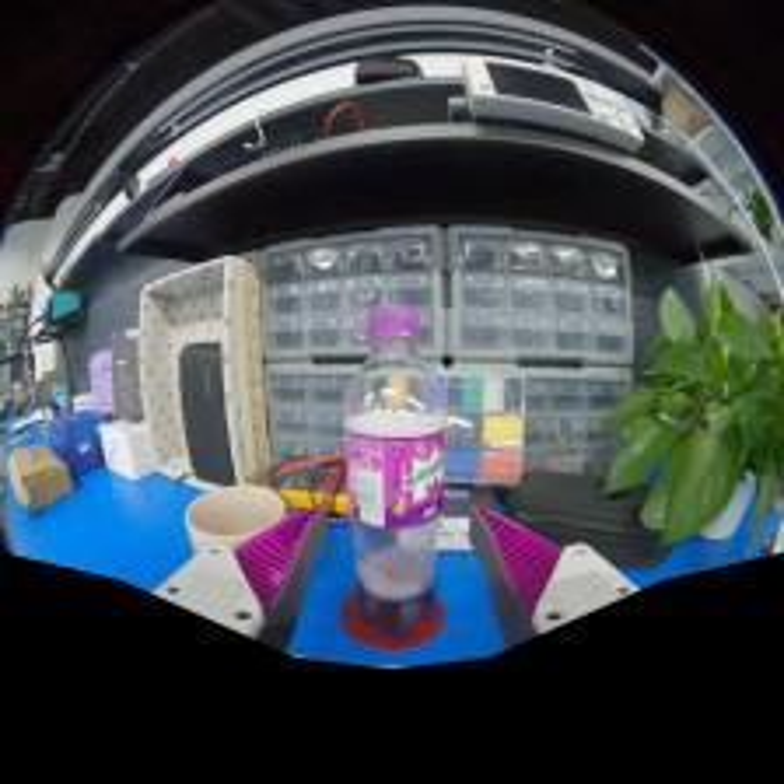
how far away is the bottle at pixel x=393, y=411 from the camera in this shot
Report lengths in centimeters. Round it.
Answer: Close to 15 cm.
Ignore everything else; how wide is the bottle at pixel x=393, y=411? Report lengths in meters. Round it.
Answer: Close to 0.05 m.
